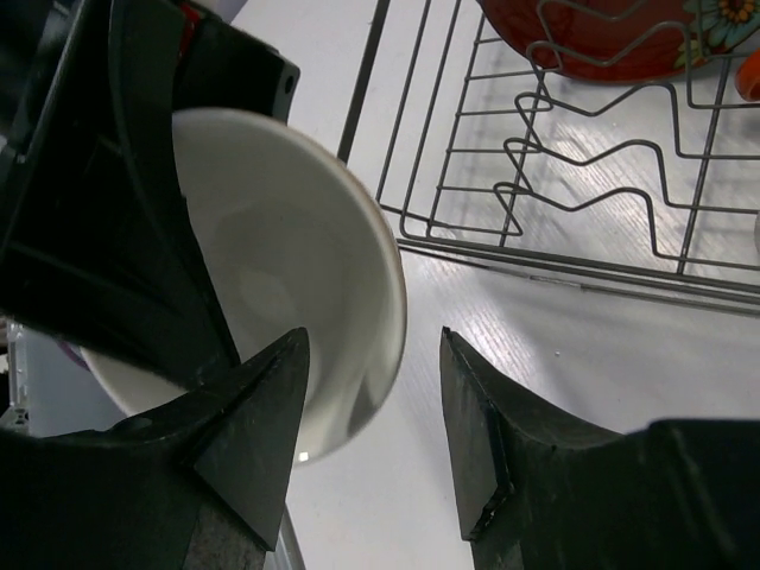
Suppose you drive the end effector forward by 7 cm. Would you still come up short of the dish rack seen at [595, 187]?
Yes.
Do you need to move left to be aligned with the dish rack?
No.
